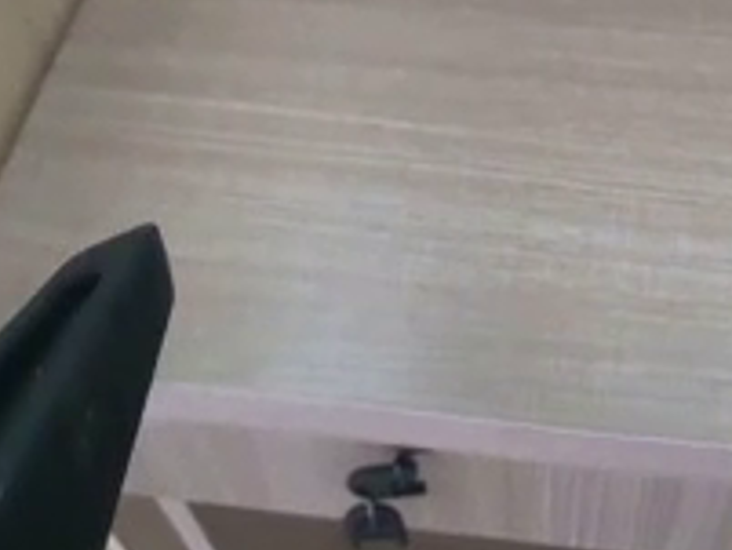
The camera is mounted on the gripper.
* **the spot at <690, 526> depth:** 48.3 centimeters.
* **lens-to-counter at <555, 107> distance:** 48.2 centimeters.
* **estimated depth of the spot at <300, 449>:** 46.8 centimeters.
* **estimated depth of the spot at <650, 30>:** 50.2 centimeters.
